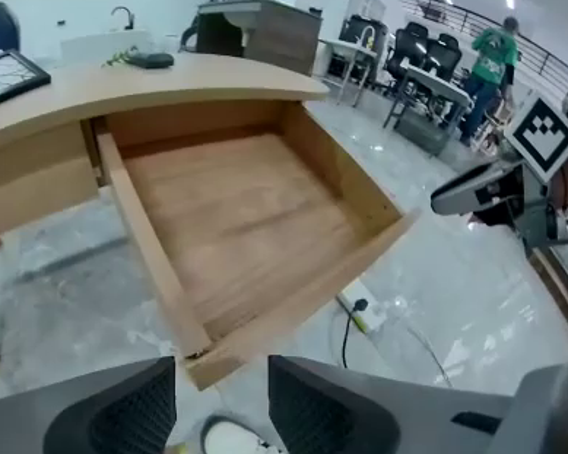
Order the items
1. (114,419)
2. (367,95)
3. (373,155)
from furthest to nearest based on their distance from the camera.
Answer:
(367,95) > (373,155) > (114,419)

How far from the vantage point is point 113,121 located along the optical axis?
0.696ft

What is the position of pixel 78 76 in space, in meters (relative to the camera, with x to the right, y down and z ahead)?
(-0.299, -0.254, 0.213)

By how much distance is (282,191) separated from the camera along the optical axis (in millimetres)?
330

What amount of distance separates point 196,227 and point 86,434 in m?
0.223

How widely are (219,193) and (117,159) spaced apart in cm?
13.4

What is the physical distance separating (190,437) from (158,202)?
0.422m

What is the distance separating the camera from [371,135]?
2.086 m

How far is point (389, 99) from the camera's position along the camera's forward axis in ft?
9.290

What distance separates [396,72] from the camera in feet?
9.225

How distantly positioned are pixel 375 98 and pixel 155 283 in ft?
11.970

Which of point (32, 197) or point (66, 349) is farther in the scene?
point (66, 349)

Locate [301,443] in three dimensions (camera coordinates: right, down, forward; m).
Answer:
(0.013, 0.086, 0.067)

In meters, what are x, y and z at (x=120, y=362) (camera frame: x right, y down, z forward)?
(-0.321, 0.281, 0.315)

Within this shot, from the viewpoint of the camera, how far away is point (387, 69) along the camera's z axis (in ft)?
9.498

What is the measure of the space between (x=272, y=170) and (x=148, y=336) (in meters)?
0.425

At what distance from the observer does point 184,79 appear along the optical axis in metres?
0.233

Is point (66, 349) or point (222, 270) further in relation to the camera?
point (66, 349)

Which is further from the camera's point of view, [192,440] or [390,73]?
[390,73]

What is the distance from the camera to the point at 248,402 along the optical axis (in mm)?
357

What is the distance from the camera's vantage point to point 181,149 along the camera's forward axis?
0.293 meters

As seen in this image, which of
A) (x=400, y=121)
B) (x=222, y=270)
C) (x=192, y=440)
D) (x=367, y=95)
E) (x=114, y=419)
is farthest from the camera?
(x=367, y=95)

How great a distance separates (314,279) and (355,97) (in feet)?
11.600
